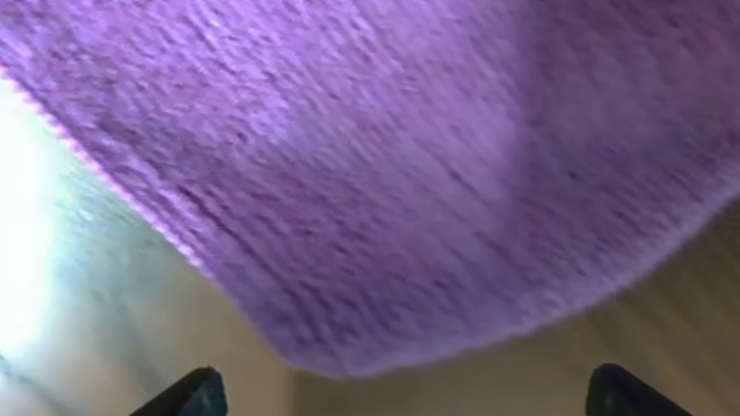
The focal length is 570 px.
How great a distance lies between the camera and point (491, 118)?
0.12 m

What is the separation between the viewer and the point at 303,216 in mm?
120

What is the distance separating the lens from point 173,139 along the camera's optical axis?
11.2 centimetres

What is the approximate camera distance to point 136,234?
11.7cm

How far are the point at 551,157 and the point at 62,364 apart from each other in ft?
0.37

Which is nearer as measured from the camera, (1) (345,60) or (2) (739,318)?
(1) (345,60)

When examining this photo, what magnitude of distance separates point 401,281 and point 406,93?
0.135 ft

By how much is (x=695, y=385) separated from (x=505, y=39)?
0.10 m

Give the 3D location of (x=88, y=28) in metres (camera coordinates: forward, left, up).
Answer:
(0.106, 0.051, 0.033)

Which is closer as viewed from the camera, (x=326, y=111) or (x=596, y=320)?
(x=326, y=111)

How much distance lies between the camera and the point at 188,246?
116mm

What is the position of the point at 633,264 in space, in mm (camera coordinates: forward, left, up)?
(136, -65, -14)

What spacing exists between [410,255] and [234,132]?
4.5cm

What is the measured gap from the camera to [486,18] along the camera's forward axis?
4.65 inches

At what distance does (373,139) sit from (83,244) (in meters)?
0.06

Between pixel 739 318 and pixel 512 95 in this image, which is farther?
pixel 739 318

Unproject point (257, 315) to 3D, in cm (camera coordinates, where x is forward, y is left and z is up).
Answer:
(12.4, 2.4, -2.3)

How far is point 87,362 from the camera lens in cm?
12.1

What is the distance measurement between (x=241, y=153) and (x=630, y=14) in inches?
3.52

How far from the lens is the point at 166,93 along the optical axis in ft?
0.36

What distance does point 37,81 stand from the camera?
10.5 centimetres
